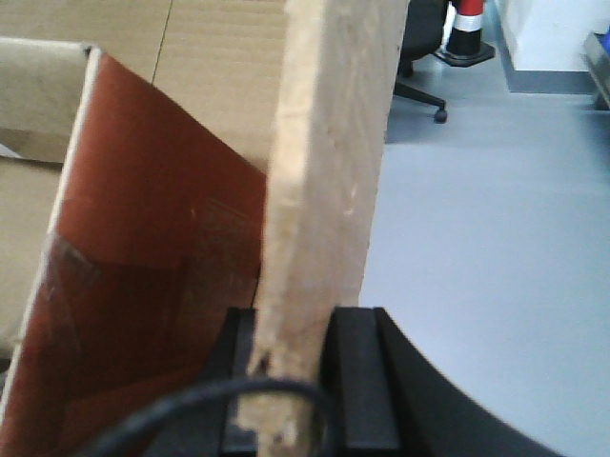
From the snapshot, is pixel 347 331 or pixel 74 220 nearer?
pixel 347 331

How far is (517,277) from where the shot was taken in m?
1.145

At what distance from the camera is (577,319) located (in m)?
1.088

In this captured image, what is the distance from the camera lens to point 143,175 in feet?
0.553

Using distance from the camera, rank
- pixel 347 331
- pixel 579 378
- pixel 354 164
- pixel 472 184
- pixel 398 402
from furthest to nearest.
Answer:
pixel 472 184
pixel 579 378
pixel 354 164
pixel 347 331
pixel 398 402

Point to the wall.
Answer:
(551,34)

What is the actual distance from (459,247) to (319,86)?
118.3cm

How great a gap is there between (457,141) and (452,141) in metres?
0.014

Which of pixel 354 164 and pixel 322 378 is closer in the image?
pixel 322 378

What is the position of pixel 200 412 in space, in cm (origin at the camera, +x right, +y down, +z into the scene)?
(-1.7, 3.2, 7.5)

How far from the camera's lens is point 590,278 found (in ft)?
3.722

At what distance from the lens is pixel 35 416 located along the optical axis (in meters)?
0.133

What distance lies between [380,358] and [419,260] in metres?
1.128

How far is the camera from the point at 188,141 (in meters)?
0.197

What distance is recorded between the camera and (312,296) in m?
0.093

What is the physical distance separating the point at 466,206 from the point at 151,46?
110.0 cm

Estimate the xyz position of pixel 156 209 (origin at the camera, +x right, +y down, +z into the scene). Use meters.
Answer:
(-0.056, -0.001, 0.179)

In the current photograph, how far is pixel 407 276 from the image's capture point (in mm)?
1158
